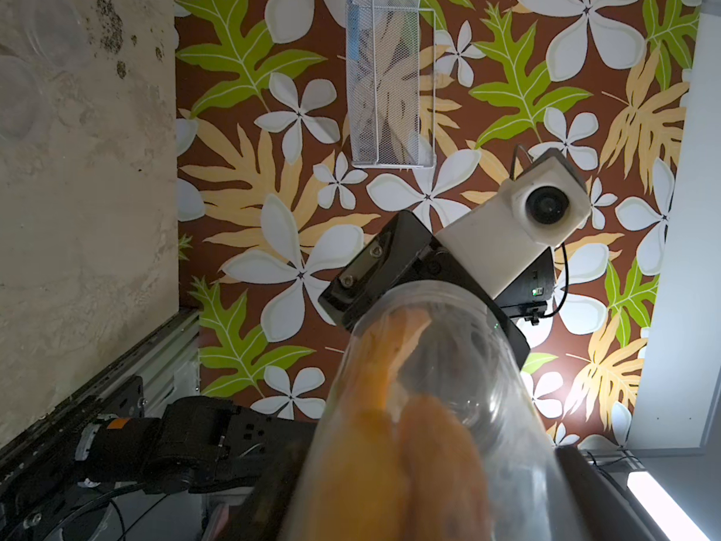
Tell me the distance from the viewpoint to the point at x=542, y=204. I'd estimate 8 inches.
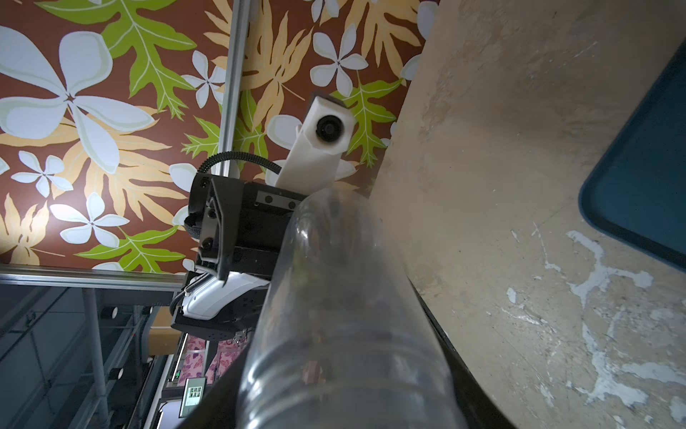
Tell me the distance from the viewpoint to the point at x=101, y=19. I'd estimate 18 inches.
